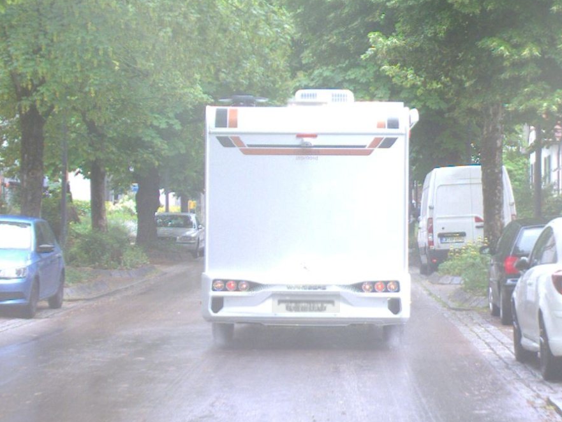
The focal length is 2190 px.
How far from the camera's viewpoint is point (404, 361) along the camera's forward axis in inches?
891

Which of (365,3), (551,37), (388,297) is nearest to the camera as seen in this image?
(388,297)

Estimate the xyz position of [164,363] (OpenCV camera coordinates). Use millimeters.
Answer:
(-1126, 1458, 21110)

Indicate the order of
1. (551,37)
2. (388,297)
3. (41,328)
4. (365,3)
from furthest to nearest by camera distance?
1. (365,3)
2. (551,37)
3. (41,328)
4. (388,297)

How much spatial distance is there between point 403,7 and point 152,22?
5.93 meters

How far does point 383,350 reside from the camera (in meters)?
22.9

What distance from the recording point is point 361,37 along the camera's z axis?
33.7m

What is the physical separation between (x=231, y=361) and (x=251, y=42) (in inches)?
796

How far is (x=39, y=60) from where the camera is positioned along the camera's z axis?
3770cm

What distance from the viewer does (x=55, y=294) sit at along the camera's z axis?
106ft

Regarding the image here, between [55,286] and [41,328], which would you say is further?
[55,286]

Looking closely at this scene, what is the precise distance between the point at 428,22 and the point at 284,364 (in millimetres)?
10159

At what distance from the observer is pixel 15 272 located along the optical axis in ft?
104

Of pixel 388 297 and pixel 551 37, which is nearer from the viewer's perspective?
pixel 388 297

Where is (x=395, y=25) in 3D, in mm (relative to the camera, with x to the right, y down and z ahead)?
(1760, -2823, 33549)

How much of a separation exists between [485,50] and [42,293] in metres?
7.35

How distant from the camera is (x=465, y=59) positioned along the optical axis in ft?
107

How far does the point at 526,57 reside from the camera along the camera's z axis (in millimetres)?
30596

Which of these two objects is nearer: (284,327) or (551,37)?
(284,327)

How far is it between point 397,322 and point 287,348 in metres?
1.26

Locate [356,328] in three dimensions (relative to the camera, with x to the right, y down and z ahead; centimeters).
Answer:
(79, 123, 2307)

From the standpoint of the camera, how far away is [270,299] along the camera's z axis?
75.5 feet

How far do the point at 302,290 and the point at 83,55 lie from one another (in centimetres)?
1584
